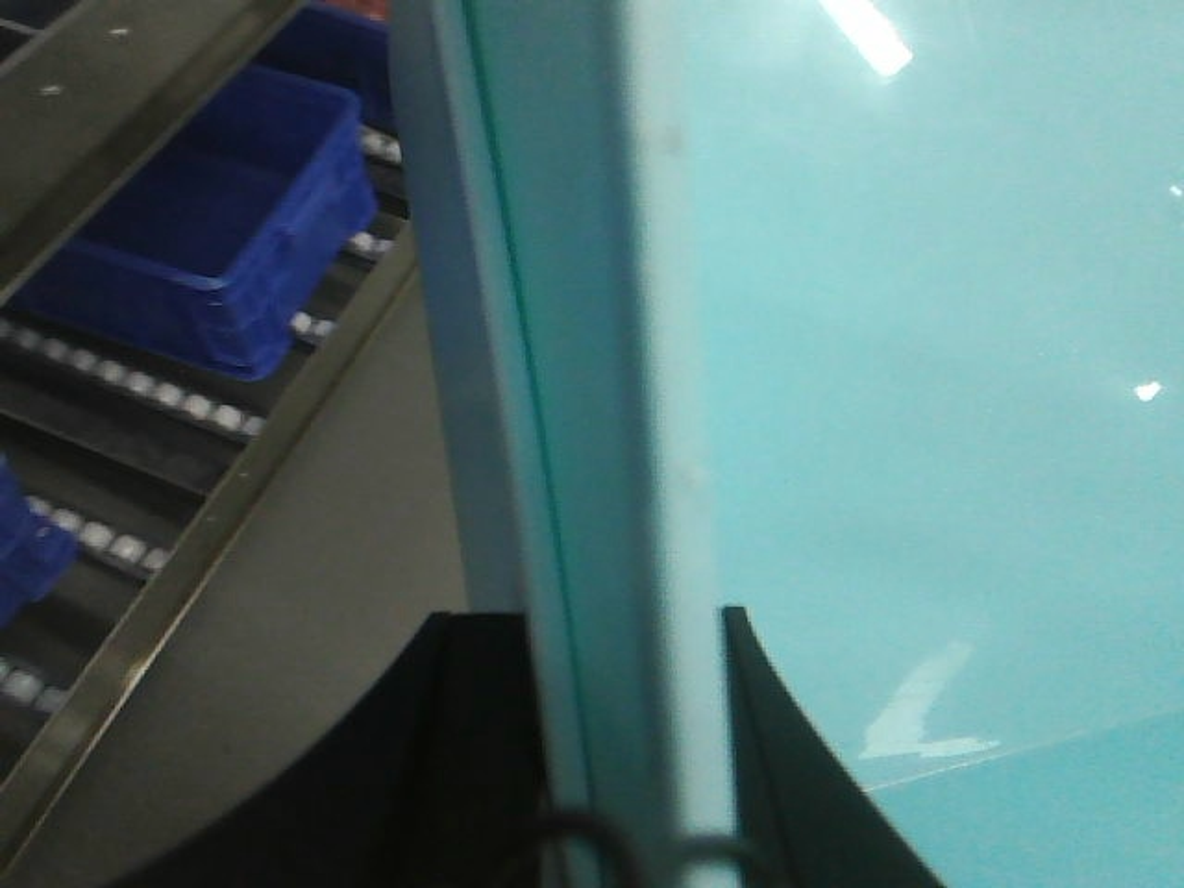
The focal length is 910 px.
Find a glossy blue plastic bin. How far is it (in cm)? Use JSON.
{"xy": [208, 202], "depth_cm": 105.9}
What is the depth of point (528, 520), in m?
0.09
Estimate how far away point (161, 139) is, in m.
0.53
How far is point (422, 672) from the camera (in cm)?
9.1
